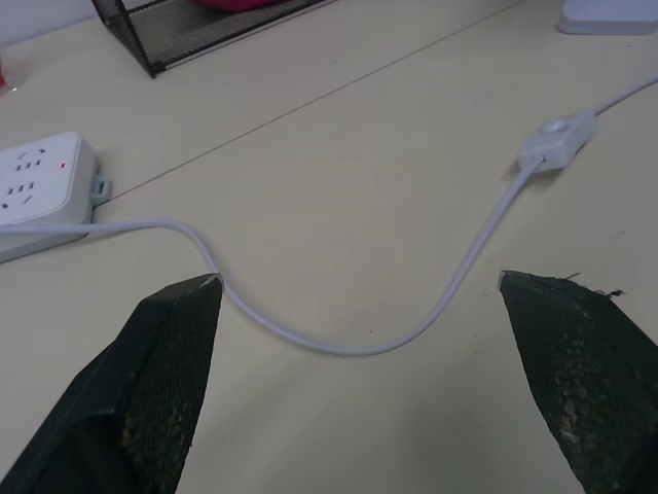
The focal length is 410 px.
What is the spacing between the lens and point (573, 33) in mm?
333

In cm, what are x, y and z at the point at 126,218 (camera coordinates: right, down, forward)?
(-13.4, -2.0, 26.7)

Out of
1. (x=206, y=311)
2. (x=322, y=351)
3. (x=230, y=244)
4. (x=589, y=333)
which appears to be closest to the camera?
(x=589, y=333)

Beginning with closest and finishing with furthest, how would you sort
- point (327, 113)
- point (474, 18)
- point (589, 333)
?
point (589, 333), point (327, 113), point (474, 18)

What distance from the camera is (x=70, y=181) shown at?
26.0cm

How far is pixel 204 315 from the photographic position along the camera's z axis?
90 mm

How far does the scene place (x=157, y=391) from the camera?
0.215 ft

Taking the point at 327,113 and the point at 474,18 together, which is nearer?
the point at 327,113

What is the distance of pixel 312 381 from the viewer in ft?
0.56

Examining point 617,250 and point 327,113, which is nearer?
point 617,250

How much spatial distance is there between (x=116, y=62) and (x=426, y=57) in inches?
12.93

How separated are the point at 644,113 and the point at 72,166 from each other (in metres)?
0.37

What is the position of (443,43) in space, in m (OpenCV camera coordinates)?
(0.100, -0.181, 0.355)

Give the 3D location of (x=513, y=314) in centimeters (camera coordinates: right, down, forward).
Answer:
(4.4, 1.6, 9.7)

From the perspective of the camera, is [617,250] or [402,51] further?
[402,51]

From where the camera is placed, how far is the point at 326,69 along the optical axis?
1.173ft

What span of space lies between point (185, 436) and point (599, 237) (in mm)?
208

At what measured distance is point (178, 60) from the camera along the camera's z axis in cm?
41.5

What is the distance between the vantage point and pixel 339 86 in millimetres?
335

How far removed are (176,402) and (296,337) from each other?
11.6 cm

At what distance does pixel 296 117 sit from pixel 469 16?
0.686ft

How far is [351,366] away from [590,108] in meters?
0.23

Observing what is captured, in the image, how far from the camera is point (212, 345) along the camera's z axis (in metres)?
0.10
